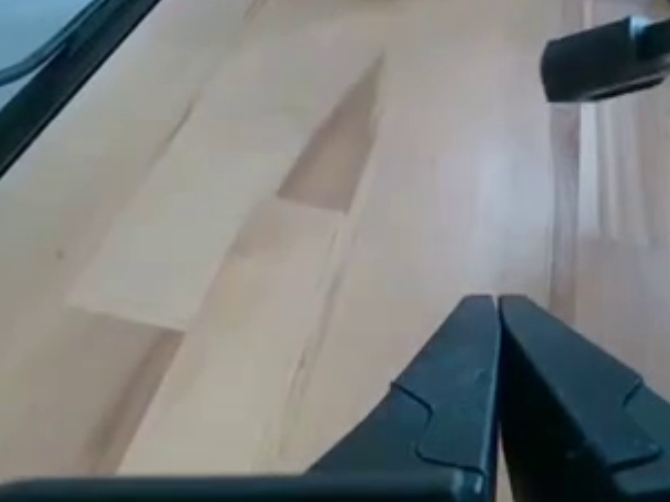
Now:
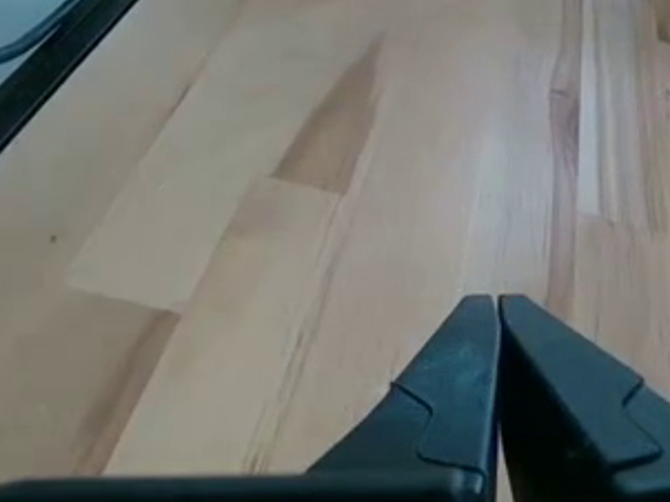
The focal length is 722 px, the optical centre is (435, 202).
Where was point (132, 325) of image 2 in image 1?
[136, 344]
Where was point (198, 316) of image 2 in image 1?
[203, 335]
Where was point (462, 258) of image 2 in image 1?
[464, 277]
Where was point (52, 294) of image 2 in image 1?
[56, 313]
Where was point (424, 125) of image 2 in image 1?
[426, 144]
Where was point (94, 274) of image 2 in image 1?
[98, 293]
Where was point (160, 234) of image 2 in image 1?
[164, 253]
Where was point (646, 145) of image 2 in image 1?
[646, 163]
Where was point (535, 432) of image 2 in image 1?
on the gripper
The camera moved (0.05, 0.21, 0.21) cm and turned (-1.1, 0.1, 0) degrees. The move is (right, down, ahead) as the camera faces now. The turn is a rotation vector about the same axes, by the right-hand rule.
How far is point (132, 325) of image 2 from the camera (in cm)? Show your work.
Same point in image 1: (136, 344)
Lens distortion: small
With the camera's turn undone = (136, 344) rotated by (1.1, -0.1, 0) degrees = (136, 330)
Parallax in y = 330 - 325 = 5 px, too small to triangulate
Depth ~ 23.3 cm
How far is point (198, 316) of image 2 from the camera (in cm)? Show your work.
Same point in image 1: (203, 335)
Lens distortion: small
With the camera's turn undone = (203, 335) rotated by (1.1, -0.1, 0) degrees = (202, 321)
Parallax in y = 321 - 316 = 5 px, too small to triangulate
Depth ~ 24.0 cm
